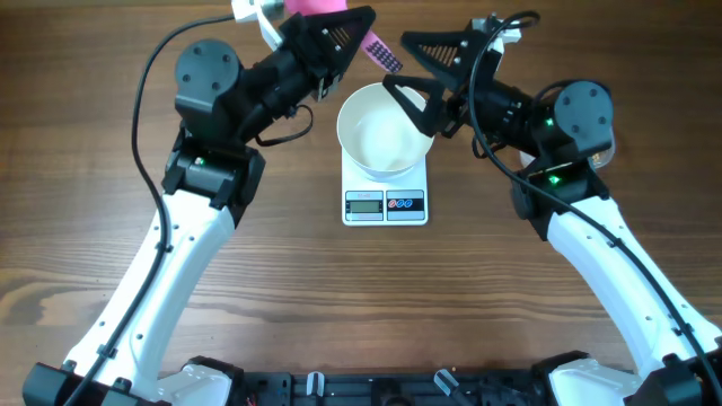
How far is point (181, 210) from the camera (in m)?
0.472
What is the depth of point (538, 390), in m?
0.696
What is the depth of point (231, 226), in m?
0.510
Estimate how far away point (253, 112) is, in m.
0.516
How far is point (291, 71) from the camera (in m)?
0.520
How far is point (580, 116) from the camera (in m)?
0.477
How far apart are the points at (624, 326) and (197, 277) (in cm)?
39.5
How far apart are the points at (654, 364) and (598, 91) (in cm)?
24.4
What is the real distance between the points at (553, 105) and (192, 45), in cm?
33.0
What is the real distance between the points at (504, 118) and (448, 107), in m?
0.061
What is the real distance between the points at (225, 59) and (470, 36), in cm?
24.4
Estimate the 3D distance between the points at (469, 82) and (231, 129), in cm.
26.1
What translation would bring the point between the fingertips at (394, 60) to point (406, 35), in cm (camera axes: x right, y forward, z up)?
1.0, -4.0, 1.4
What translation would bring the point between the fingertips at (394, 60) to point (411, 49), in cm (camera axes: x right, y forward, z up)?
1.4, -4.5, -0.1
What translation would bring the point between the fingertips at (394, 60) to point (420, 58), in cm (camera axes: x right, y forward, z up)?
2.3, -4.9, -1.1
